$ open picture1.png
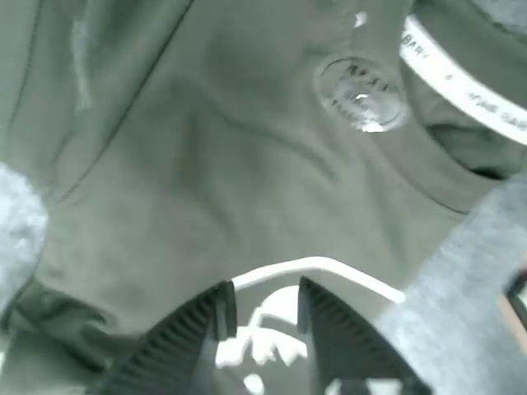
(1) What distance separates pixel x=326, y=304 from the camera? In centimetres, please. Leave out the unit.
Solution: 10.2
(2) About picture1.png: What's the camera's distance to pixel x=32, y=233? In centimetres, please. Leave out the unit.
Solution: 19.3
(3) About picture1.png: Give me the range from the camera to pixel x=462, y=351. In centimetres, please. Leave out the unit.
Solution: 20.7
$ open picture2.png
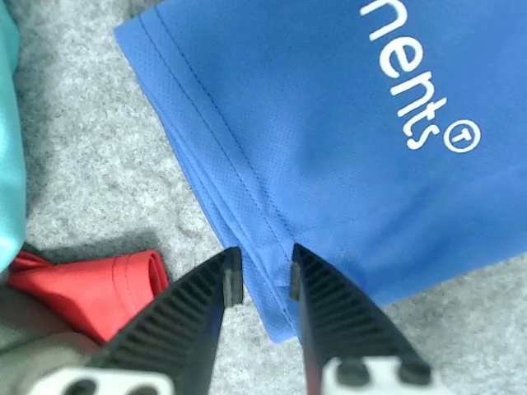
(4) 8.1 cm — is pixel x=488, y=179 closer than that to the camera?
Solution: no
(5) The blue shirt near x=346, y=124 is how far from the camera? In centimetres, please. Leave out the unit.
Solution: 14.2
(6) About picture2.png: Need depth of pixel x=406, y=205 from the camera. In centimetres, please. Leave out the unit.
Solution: 15.6
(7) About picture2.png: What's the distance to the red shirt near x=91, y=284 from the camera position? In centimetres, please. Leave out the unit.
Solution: 14.7
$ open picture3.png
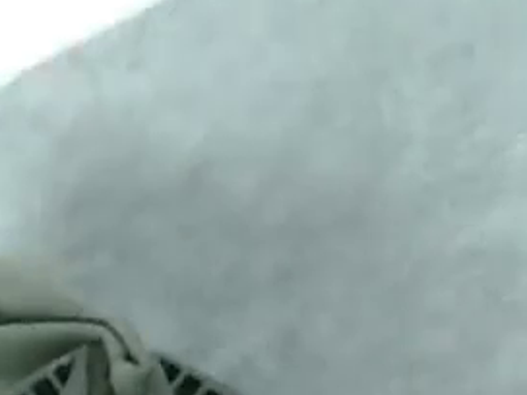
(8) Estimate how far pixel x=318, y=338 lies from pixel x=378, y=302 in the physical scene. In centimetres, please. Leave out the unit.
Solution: 2.3
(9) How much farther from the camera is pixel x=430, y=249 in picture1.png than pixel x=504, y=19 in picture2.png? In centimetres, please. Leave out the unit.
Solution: 3.2
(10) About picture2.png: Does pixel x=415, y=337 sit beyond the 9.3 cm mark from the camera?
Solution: yes
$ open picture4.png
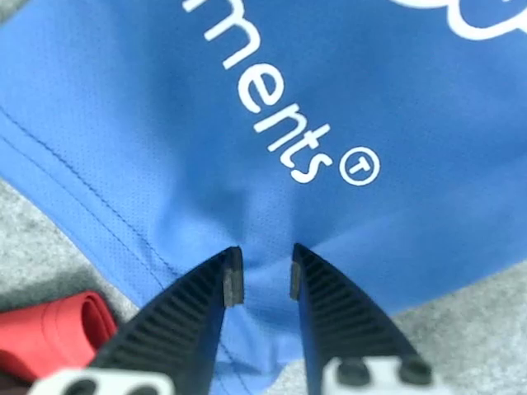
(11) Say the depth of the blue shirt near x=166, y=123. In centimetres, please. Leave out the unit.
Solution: 11.6
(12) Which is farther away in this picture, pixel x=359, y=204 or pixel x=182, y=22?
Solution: pixel x=359, y=204
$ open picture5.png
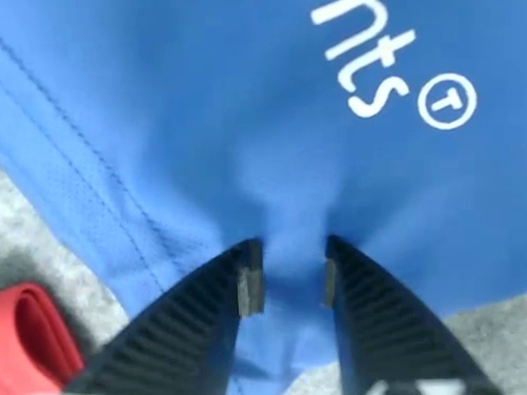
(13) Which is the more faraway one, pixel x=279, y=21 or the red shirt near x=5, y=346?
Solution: red shirt near x=5, y=346
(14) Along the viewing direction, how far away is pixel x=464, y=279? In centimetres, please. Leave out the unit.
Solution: 13.3
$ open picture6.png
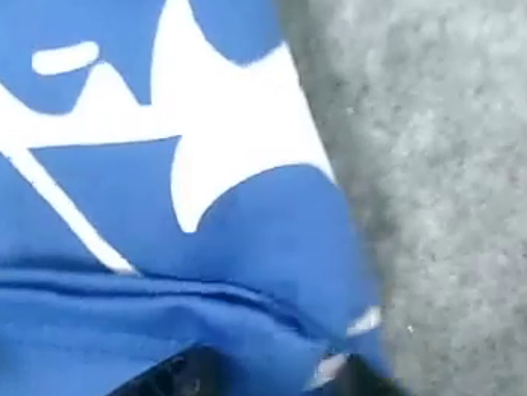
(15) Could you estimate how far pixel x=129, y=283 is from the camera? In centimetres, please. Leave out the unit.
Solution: 12.1
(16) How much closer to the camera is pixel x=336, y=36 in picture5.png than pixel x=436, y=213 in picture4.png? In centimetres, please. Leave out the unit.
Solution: 4.0
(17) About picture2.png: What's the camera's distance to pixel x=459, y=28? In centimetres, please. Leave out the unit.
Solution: 12.9
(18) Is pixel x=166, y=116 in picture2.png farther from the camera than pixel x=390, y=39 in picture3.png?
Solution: no
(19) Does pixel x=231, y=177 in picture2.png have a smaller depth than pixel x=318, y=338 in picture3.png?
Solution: yes
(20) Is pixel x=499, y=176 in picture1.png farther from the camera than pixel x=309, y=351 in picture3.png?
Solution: no
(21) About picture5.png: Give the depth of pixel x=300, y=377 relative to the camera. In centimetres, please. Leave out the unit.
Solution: 16.5
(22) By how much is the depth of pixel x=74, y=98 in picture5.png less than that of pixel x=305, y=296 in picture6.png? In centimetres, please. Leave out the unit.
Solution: 2.1
